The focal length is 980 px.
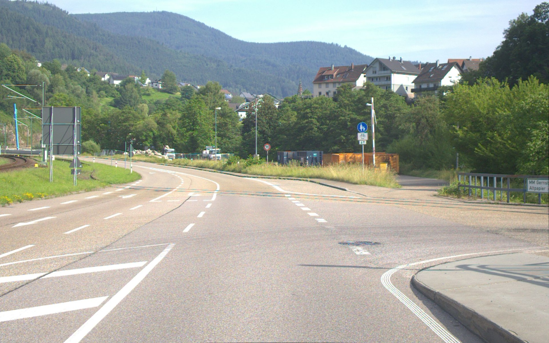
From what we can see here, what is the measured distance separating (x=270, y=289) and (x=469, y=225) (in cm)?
1248

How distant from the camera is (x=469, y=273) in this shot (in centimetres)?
1254

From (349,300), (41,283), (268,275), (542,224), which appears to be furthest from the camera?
(542,224)

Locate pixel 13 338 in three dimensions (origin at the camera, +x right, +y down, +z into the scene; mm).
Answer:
(-2224, 1457, 8403)

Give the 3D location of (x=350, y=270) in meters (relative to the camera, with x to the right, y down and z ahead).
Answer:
(1.06, 1.37, 13.22)

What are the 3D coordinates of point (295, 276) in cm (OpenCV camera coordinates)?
(29, 139, 1258)

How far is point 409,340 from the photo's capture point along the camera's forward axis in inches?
322

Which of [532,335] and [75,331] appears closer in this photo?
[532,335]

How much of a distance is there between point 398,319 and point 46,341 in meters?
3.30

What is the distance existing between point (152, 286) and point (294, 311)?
8.33ft

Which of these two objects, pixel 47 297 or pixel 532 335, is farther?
pixel 47 297

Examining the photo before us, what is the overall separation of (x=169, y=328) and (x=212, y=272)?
14.6ft

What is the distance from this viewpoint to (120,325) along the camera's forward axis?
29.7 ft

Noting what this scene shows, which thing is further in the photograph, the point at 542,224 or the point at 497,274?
the point at 542,224

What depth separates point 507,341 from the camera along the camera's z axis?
299 inches

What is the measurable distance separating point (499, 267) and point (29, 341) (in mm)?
7376

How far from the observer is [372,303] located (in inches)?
403

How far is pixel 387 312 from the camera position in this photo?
32.2 feet

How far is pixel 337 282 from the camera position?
39.5ft

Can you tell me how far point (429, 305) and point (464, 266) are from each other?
4.04 m

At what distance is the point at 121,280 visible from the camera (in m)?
12.4

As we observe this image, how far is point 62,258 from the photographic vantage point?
49.8ft

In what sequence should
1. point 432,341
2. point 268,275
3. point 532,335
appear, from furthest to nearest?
point 268,275
point 432,341
point 532,335
